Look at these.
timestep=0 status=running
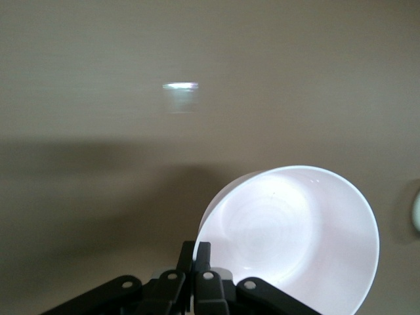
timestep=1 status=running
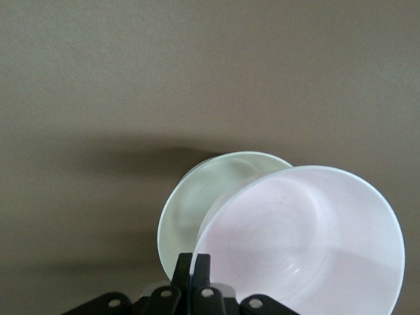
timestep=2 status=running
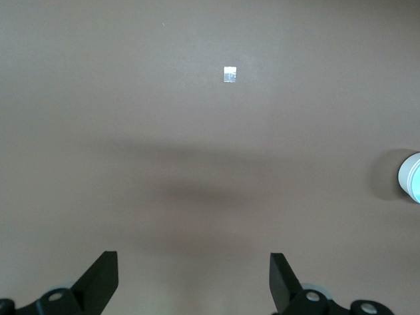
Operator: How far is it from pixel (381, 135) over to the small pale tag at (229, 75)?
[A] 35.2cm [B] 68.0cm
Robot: [A]
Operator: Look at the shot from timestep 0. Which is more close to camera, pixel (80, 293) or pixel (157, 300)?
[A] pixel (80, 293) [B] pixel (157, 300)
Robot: [B]
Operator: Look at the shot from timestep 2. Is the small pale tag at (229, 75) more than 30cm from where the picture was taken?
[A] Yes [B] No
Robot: [A]
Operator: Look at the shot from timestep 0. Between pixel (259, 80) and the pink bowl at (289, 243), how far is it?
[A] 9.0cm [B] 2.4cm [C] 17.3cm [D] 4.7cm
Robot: [C]
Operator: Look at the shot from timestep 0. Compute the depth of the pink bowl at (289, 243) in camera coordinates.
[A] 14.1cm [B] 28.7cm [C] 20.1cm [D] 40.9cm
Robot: [C]
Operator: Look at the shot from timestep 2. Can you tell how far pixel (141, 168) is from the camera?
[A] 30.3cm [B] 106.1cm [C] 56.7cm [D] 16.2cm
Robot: [C]
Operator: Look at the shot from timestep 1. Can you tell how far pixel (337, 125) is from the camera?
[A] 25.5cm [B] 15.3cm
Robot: [A]
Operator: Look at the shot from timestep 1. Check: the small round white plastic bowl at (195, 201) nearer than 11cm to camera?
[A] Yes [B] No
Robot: [B]
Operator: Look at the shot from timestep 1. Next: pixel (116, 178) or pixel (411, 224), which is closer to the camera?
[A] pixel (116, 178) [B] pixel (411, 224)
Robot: [A]
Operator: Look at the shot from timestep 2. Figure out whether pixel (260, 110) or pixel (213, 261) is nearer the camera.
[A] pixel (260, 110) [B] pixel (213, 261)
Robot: [A]
